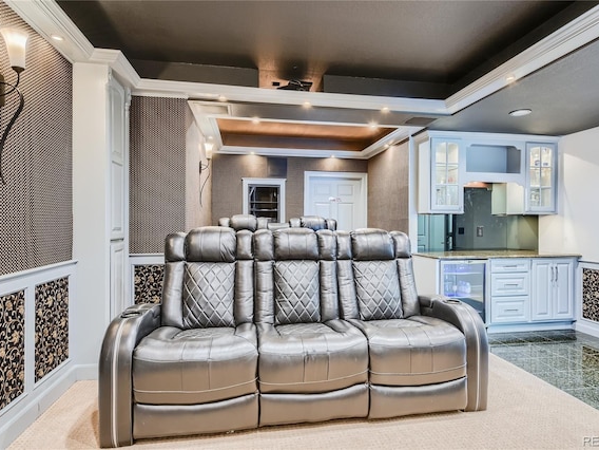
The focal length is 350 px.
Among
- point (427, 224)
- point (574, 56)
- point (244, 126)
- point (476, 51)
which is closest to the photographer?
point (574, 56)

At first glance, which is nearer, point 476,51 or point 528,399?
point 528,399

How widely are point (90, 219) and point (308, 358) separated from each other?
207cm

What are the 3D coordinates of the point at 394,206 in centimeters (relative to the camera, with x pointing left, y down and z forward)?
(-148, -28, 539)

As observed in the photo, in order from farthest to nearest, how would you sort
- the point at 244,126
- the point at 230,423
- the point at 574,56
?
the point at 244,126, the point at 574,56, the point at 230,423

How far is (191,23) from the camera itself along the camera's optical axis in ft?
9.07

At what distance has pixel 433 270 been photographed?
4.22 meters

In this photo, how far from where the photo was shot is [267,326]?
2.50 metres

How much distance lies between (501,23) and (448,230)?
9.54 ft

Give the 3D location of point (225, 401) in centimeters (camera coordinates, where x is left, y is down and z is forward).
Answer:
(42, 101, 204)

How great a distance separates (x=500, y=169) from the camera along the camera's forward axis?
16.1 ft

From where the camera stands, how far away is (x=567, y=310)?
4329mm

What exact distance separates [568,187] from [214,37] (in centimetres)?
466

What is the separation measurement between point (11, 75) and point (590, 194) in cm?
569

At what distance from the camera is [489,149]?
15.9 ft

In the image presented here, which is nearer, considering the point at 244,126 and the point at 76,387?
the point at 76,387

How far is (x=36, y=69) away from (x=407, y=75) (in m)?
3.17

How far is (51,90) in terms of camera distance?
100 inches

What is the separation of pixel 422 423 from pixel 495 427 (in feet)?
1.44

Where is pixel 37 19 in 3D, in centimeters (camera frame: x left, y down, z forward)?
(160, -126, 223)

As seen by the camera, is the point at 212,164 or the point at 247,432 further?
the point at 212,164

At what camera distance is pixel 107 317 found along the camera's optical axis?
9.57ft

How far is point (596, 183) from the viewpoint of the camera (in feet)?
13.5
